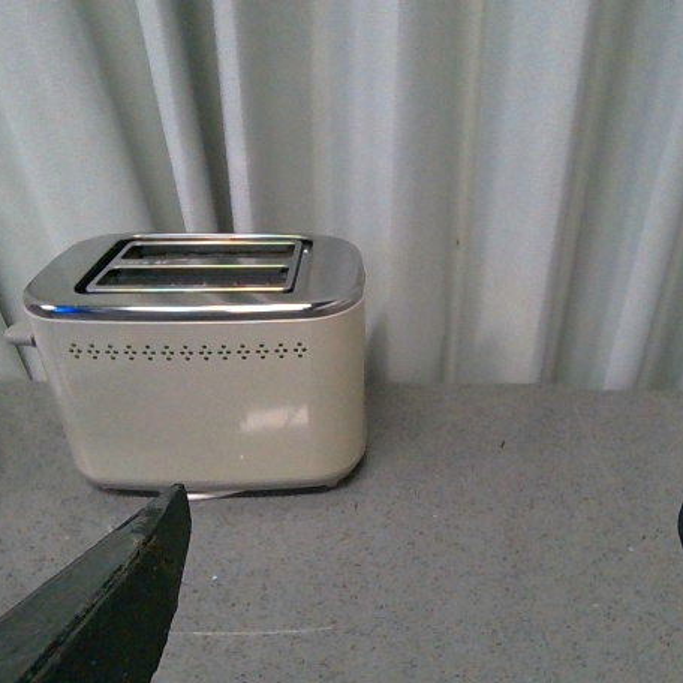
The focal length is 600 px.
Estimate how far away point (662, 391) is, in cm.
67.0
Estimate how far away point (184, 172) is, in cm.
56.2
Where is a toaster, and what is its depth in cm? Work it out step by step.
Pixel: (201, 355)
Edges: (42, 363), (363, 363)
Size in pixels = 363 − 42 = 321 px
True size ≈ 23.9 cm
Distance from the camera = focal length × true size ÷ size in pixels = 600 × 23.9 ÷ 321 = 44.7 cm
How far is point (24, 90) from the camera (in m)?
0.51
